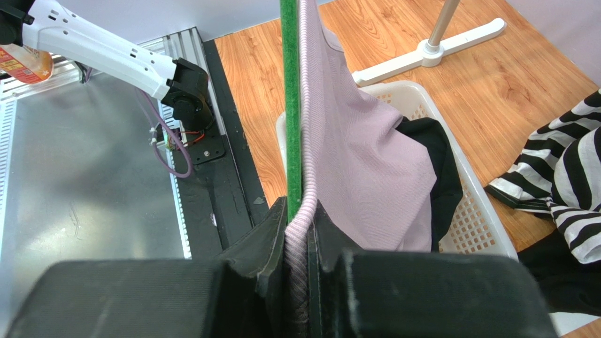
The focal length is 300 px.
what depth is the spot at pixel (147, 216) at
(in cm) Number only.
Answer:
57.3
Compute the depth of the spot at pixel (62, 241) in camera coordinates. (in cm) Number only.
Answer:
56.8
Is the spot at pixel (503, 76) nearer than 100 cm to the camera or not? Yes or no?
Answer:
yes
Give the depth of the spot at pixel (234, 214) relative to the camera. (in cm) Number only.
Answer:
56.1
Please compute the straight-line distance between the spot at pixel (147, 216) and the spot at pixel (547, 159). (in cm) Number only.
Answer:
69.7
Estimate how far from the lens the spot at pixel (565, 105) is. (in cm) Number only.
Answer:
59.6
